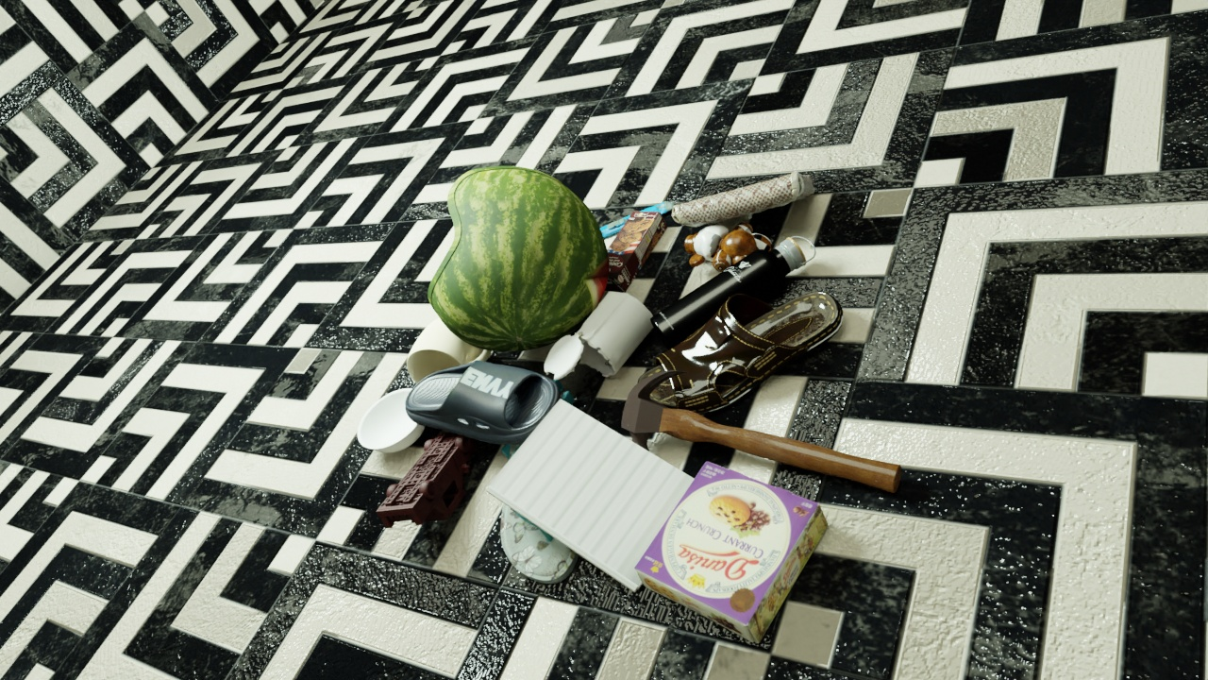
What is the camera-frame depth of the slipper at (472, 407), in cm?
113.5
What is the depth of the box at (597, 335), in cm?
115.0
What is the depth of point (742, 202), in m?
1.200
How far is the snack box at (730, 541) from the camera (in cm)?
88.5
